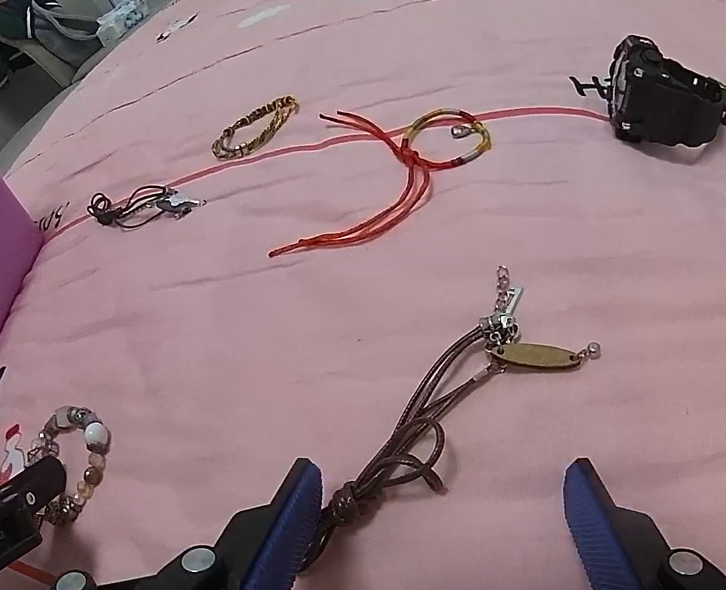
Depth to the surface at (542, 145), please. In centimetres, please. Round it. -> 20 centimetres
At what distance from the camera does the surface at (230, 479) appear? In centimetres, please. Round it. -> 14 centimetres
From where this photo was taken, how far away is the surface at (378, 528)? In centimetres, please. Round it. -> 12 centimetres
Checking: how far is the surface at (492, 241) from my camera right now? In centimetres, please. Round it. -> 17 centimetres
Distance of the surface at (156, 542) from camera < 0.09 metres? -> No
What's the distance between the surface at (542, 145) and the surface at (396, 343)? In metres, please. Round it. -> 0.12 metres
